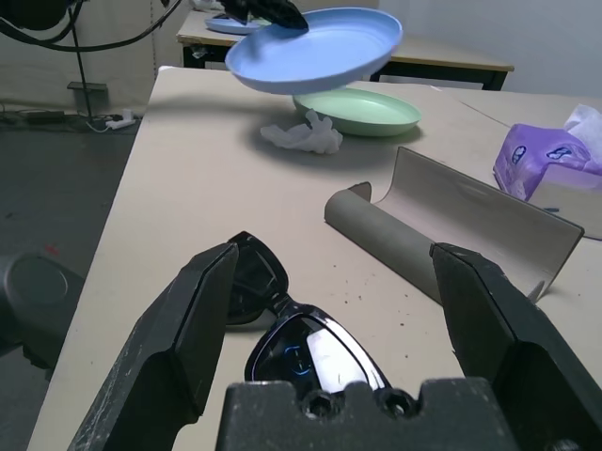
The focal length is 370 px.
direct distance pixel 150,244–pixel 64,152 (centimetres) = 215.4
dist pixel 537,253 to pixel 456,67 (centimetres) = 129.7
viewer distance to pixel 265,140 (centimetres) = 42.9
nearer item, pixel 456,67 vs pixel 537,253 = pixel 537,253
